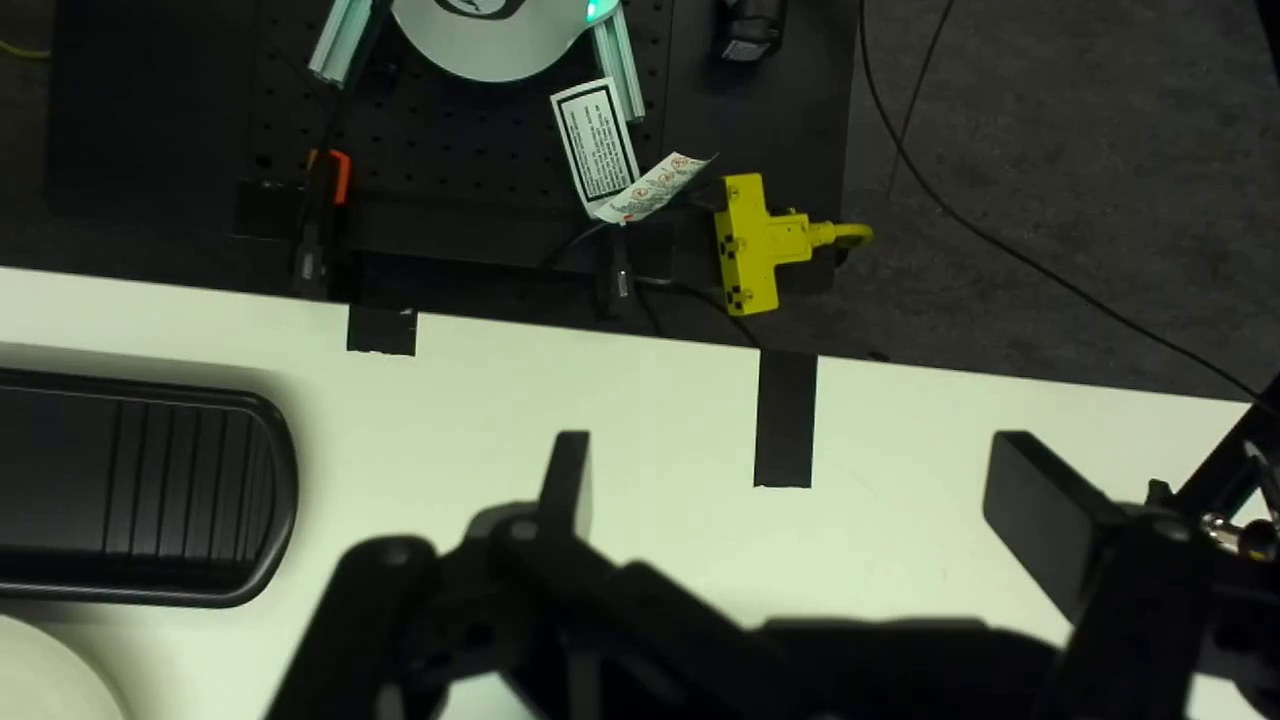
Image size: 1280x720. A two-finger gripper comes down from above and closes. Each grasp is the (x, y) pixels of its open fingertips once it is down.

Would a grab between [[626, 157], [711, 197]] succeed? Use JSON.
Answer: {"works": true}

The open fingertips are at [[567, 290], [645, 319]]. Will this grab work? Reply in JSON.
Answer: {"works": false, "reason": "off_balance"}

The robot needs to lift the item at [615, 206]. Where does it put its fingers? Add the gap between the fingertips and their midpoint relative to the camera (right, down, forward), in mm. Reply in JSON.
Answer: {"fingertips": [[634, 225], [674, 137]], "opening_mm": 68, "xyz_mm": [9, -126, 512]}

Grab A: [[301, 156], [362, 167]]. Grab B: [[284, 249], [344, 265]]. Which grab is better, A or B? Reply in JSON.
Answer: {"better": "B", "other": "off_balance"}

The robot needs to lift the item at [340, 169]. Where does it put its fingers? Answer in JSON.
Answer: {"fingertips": [[290, 210], [351, 223]]}

